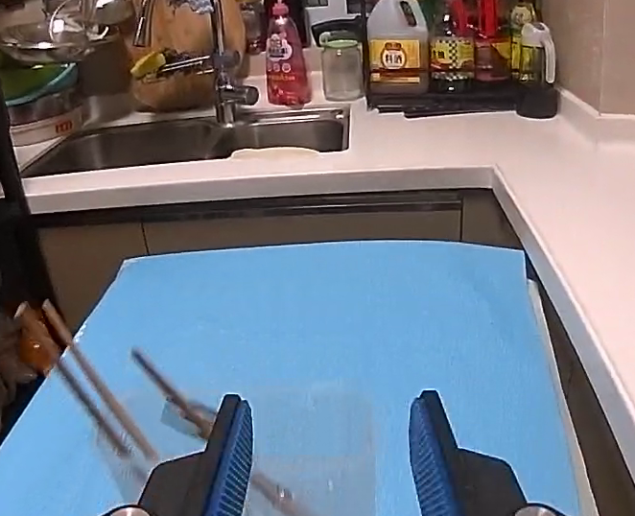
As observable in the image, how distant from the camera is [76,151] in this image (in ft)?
4.340

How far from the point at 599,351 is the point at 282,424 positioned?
307 mm

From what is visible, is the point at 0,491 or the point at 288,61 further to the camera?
the point at 288,61

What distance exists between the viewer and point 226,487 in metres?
0.093

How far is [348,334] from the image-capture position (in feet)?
2.012

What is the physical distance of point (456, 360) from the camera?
0.559m

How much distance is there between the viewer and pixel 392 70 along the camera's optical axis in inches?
48.08

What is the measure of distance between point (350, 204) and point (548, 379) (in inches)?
19.42

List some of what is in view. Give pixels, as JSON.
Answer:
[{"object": "clear cup", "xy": [297, 504]}]

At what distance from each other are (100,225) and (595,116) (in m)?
0.907

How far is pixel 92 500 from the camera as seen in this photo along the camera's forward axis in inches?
17.07

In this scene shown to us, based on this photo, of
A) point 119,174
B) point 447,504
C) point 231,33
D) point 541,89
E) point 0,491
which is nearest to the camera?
point 447,504

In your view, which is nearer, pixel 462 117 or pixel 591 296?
pixel 591 296

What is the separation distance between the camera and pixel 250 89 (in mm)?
1301

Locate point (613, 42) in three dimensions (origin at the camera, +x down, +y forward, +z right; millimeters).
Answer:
(-379, 888, 515)

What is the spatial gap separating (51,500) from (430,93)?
1089mm

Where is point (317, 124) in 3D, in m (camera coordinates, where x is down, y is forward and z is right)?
(-0.294, 1.276, -0.001)

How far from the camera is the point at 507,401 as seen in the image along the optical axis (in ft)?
1.640
